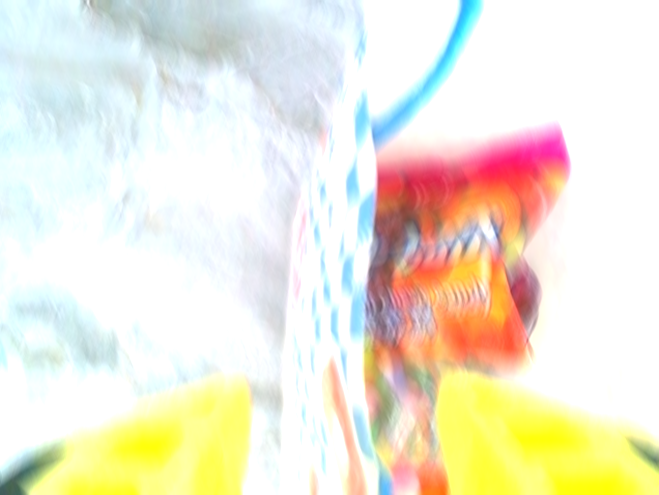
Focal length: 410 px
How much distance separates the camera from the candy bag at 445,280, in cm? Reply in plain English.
21.7 centimeters or so.
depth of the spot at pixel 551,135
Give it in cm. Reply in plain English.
24.5 centimeters.
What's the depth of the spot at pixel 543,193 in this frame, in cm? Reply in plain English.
Close to 23.9 centimeters.
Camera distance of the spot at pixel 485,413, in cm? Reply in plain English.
That's 7.1 centimeters.
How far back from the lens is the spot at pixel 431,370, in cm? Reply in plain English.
Somewhere near 24.2 centimeters.
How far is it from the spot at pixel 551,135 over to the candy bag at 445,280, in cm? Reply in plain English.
They're about 11.7 centimeters apart.
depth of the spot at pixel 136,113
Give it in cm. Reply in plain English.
Estimated at 35.8 centimeters.
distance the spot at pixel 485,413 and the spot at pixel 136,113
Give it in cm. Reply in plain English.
Roughly 37.8 centimeters in a straight line.
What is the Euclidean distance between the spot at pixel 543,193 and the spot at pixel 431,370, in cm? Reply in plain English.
Roughly 12.5 centimeters.
